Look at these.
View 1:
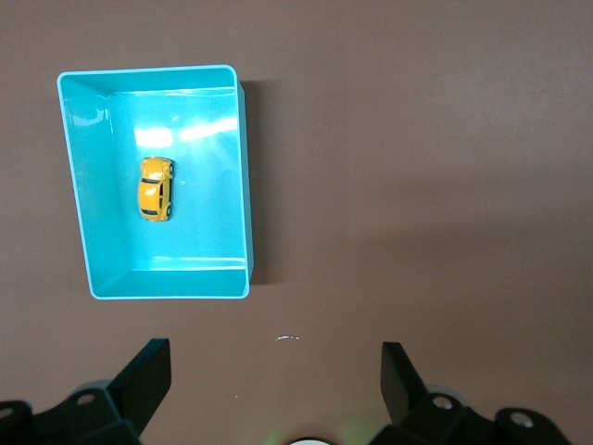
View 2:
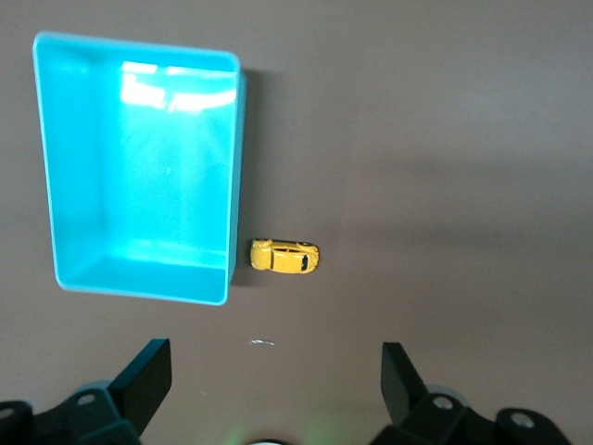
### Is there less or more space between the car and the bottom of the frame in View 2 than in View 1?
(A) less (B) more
A

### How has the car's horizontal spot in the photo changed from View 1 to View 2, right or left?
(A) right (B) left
A

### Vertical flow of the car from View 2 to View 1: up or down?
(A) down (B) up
B

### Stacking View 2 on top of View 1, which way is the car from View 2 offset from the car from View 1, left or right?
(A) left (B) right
B

